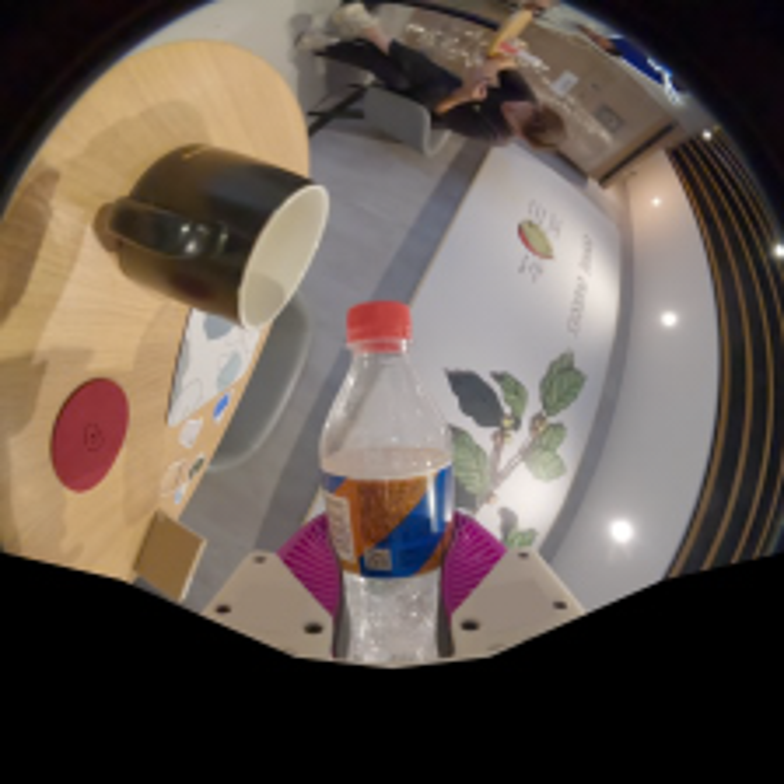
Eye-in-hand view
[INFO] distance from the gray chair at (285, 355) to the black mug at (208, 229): 98.7 cm.
